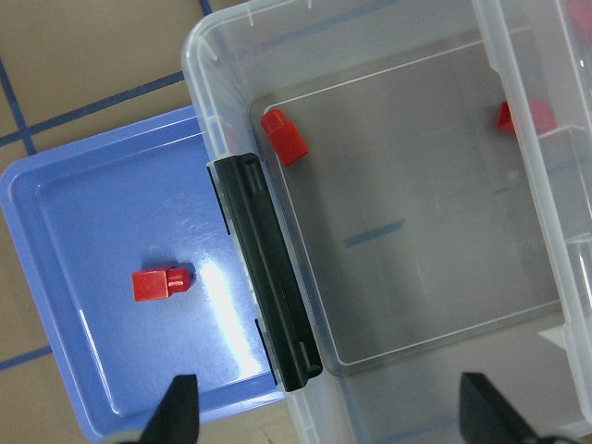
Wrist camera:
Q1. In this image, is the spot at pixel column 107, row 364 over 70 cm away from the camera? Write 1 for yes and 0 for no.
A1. 0

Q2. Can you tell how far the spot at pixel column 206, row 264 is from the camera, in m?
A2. Approx. 0.484 m

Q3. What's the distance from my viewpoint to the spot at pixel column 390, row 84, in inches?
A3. Approx. 18.7 in

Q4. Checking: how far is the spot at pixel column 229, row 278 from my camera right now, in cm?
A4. Approx. 48.5 cm

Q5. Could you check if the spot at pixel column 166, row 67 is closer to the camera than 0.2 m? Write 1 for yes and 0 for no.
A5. 0

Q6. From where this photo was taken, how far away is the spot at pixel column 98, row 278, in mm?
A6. Approx. 483 mm

